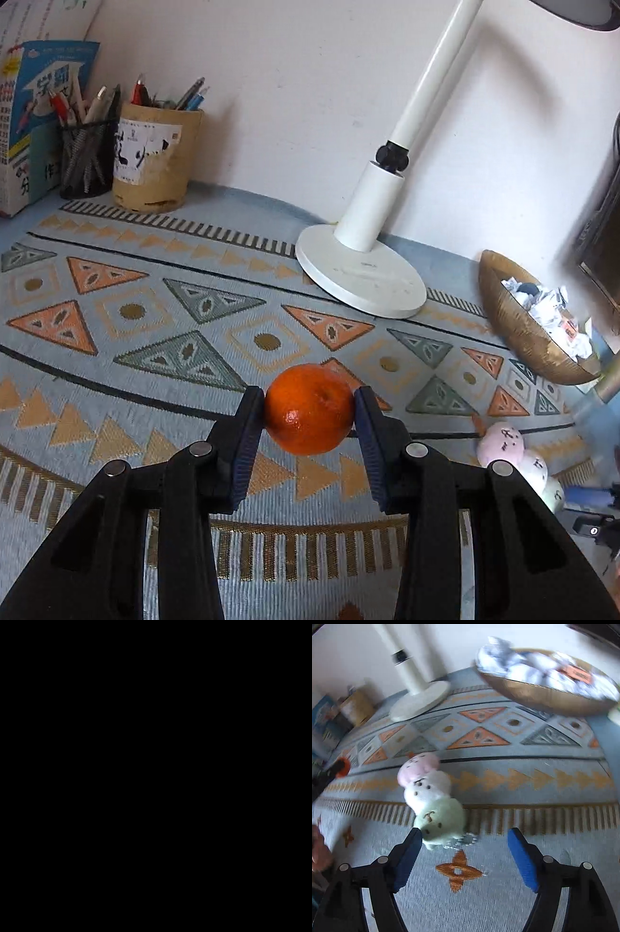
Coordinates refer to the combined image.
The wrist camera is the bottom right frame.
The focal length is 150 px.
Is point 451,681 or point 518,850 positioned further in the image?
point 451,681

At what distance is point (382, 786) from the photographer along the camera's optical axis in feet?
0.66

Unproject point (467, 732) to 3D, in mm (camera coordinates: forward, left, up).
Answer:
(207, -2, 66)

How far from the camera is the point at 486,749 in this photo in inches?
7.15

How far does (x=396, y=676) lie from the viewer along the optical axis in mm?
341

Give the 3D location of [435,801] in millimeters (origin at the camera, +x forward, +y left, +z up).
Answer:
(124, 27, -20)

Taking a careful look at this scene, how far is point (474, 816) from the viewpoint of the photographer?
0.466ft

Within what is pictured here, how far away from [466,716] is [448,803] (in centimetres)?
16.3

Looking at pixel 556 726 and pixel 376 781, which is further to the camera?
pixel 376 781

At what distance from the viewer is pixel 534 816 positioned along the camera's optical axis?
126mm

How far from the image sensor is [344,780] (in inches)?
10.07

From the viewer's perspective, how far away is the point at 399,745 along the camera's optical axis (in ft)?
0.79

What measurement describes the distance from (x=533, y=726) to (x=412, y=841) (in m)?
0.20

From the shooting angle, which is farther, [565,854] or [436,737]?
[436,737]

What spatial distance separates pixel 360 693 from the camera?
12.95 inches

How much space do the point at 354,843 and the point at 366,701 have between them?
45.3 centimetres

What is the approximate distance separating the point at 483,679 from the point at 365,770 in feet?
0.88
